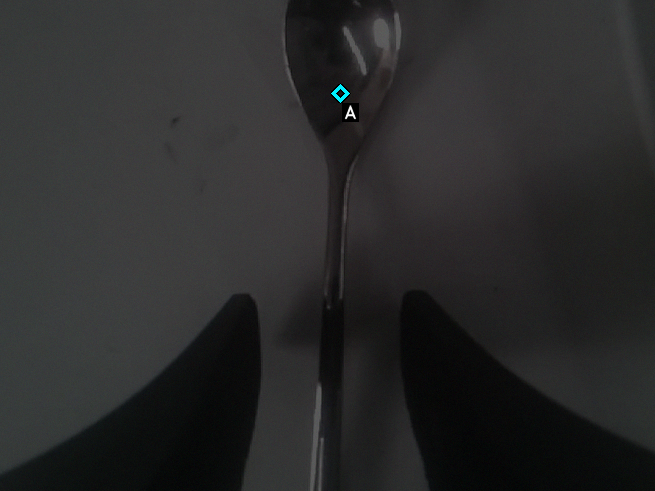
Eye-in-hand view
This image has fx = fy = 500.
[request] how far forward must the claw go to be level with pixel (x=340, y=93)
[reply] 31 millimetres
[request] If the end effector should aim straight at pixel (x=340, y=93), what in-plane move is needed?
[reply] right 2 millimetres and up 60 millimetres
